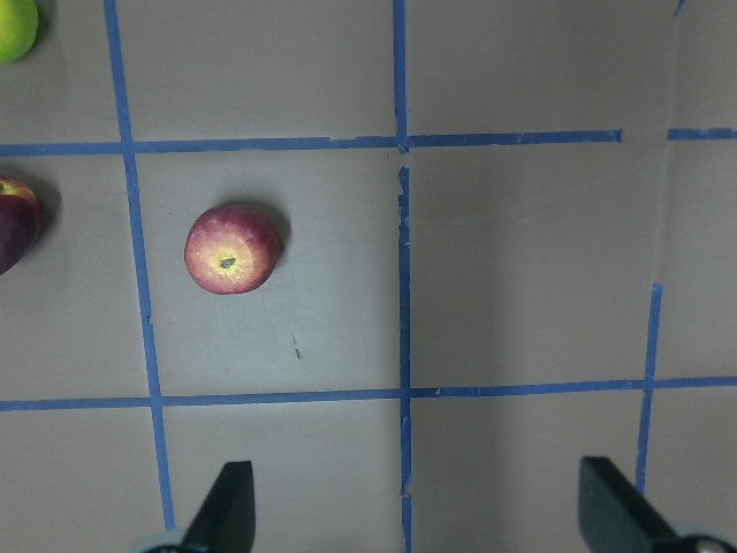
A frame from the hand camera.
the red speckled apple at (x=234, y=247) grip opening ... 7.2cm
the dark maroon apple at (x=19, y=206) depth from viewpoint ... 43.0cm
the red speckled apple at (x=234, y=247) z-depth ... 41.9cm
